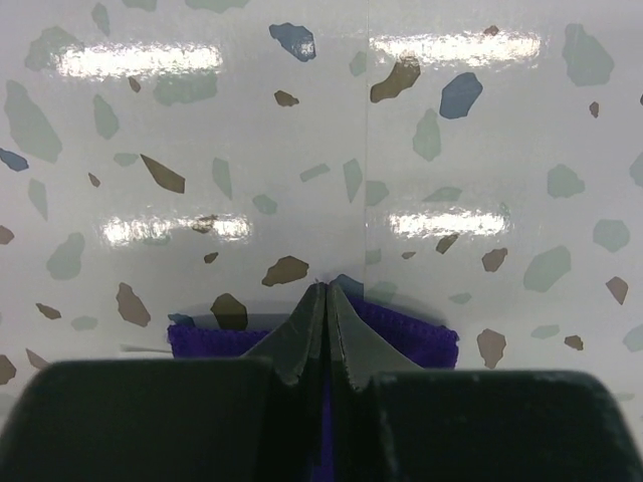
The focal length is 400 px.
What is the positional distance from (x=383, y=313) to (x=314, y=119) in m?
0.078

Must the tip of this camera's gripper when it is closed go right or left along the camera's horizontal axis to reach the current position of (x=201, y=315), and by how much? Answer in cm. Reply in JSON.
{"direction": "left", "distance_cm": 5.2}

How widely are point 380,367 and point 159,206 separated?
0.108m

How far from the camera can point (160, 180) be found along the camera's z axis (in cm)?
14.2

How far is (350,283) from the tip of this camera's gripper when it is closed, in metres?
0.013

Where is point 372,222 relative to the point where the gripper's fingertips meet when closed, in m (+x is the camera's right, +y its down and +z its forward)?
(0.017, -0.027, -0.002)

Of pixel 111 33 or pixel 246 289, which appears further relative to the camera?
pixel 246 289

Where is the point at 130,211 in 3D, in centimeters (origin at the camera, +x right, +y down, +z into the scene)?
(-7.4, -1.3, 14.6)

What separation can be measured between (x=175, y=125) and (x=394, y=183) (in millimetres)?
79

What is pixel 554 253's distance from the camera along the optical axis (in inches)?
6.00

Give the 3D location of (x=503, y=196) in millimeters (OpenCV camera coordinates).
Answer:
(64, -19, 144)

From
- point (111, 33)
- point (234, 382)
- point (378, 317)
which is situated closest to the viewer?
point (234, 382)

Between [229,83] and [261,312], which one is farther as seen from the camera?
[261,312]

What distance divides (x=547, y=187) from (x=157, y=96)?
0.140 m

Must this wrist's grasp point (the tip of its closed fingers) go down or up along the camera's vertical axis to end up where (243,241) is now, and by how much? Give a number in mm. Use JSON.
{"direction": "up", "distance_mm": 20}

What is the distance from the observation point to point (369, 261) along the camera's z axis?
0.154 m

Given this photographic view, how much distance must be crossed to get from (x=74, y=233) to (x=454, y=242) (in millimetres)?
145

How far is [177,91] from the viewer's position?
0.131 metres

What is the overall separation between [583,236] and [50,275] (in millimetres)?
210

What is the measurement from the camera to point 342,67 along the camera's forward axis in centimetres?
12.8

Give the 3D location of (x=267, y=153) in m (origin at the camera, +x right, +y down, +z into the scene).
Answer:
(-0.022, -0.033, 0.138)

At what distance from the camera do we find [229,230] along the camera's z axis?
0.489 ft

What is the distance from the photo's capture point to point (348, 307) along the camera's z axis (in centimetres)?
11.7

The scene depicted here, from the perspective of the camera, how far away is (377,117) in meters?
0.134

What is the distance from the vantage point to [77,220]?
148 millimetres

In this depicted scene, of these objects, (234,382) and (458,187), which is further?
(458,187)

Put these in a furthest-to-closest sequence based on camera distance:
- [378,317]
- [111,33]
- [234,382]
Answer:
[378,317] > [111,33] > [234,382]
